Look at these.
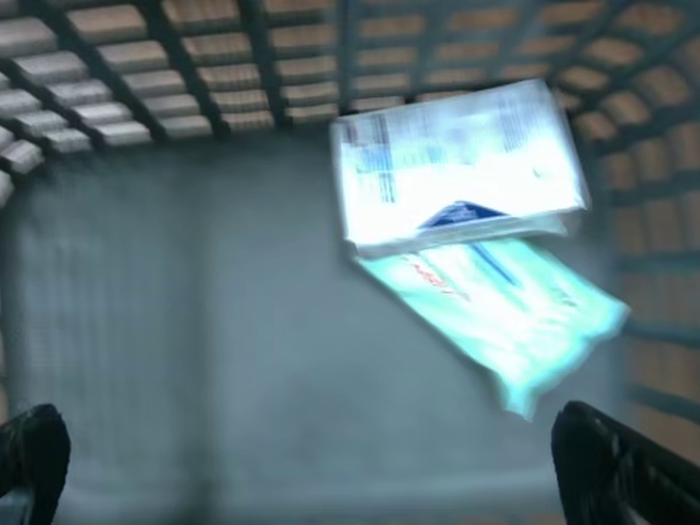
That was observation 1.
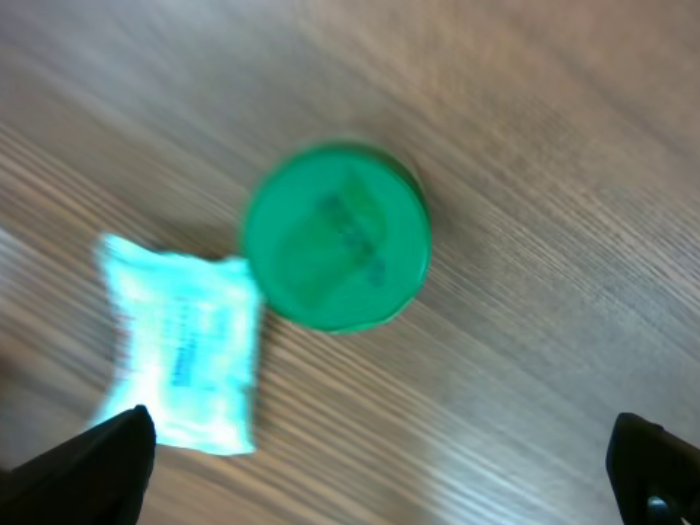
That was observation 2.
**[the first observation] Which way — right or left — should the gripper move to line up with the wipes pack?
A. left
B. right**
B

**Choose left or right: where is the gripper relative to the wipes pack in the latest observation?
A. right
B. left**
A

